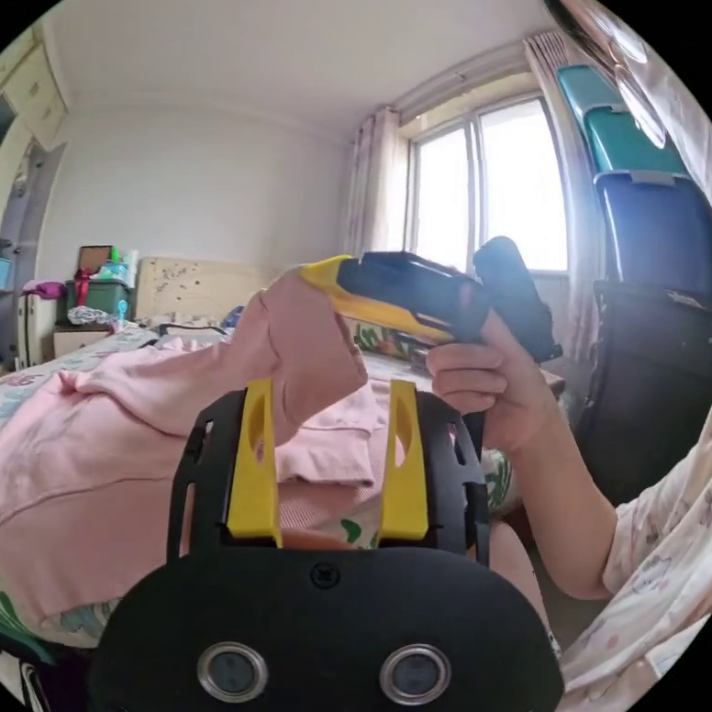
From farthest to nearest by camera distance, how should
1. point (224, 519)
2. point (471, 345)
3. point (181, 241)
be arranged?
point (181, 241) > point (471, 345) > point (224, 519)

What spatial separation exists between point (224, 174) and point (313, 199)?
2.955ft

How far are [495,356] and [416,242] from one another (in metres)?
2.164

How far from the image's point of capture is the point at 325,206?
240.3 cm

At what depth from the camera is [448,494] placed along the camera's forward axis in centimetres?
6.8

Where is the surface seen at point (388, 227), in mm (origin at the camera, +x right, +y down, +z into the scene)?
(276, -1048, 1961)

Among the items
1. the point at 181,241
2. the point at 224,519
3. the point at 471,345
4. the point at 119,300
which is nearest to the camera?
the point at 224,519

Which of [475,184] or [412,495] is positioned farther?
[475,184]

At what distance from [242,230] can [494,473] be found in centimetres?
243.7

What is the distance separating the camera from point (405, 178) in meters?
1.990

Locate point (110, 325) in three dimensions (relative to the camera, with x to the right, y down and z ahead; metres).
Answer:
(-1.466, -0.216, 1.104)

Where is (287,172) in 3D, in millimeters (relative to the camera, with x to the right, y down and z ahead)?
(-630, -1819, 2119)

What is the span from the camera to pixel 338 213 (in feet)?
8.181

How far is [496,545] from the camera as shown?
26.9 centimetres

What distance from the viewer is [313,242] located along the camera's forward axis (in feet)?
7.901

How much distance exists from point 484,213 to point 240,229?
6.413 ft

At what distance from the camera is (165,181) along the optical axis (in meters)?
1.518

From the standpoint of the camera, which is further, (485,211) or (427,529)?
(485,211)

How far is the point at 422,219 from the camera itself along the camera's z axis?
1996 millimetres

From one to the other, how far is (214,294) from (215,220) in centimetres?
67.3

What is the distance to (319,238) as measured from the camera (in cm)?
243.6

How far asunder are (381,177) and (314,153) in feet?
3.186

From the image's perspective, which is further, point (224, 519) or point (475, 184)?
point (475, 184)
